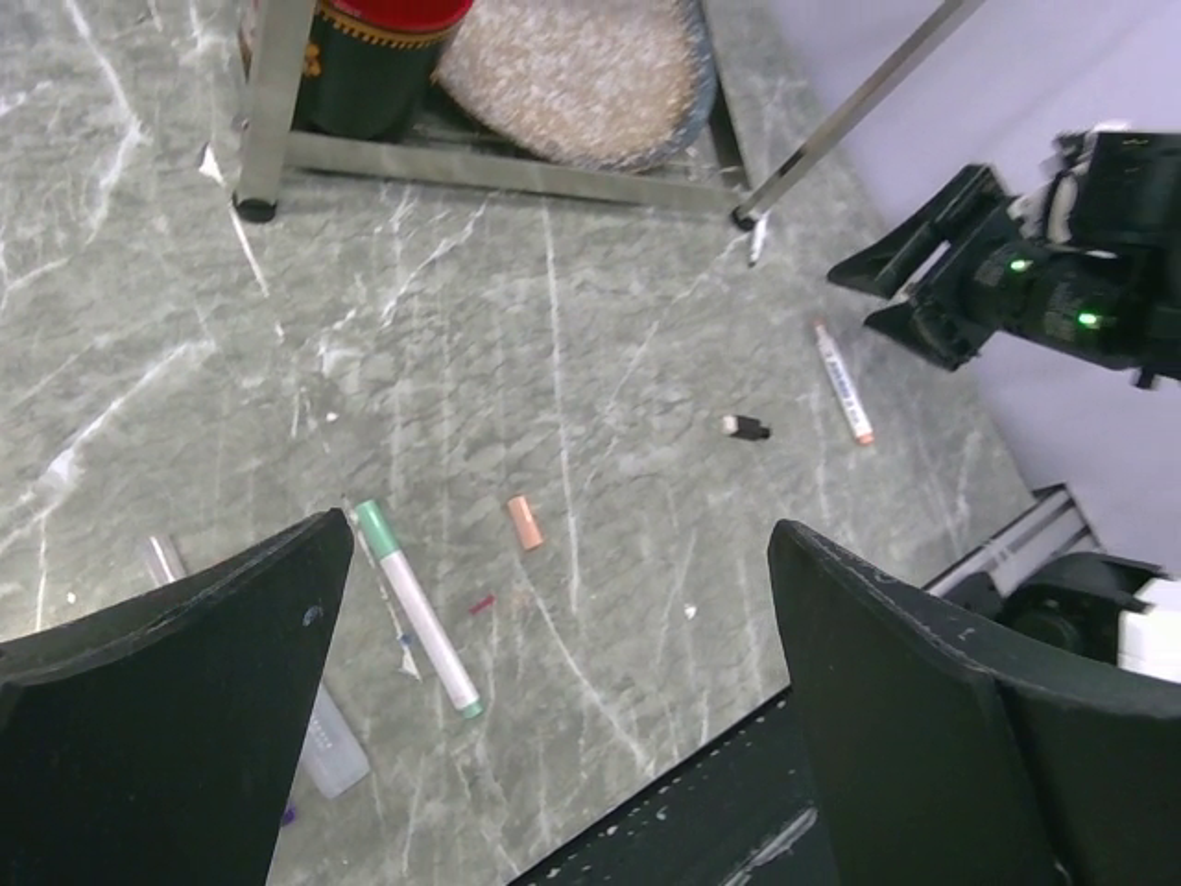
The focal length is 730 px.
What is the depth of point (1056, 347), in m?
0.413
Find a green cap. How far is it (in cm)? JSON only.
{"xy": [379, 536], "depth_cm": 37.4}
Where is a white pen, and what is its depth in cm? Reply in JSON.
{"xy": [831, 355], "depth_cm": 60.5}
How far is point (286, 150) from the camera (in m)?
0.401
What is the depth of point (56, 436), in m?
0.326
